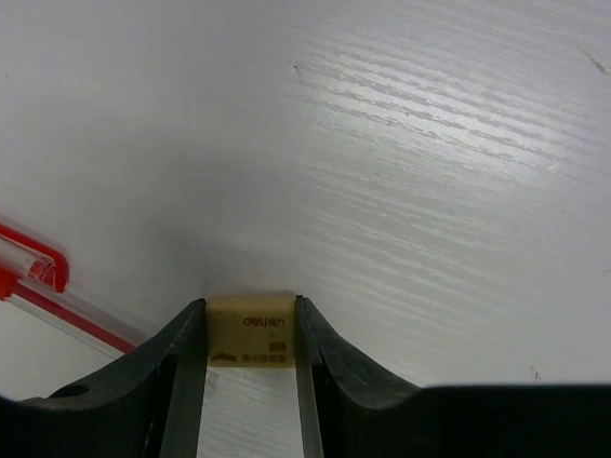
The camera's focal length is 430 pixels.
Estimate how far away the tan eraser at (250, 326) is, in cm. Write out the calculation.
Real size ≈ 2.3 cm
Endpoints: (250, 297), (250, 366)
Apparent size = 366 - 297 = 69 px
Depth = focal length * real size / apparent size = 430 * 2.3 / 69 = 14.3 cm
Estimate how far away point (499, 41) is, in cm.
13.2
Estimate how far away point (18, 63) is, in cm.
13.8
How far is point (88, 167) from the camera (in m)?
0.145
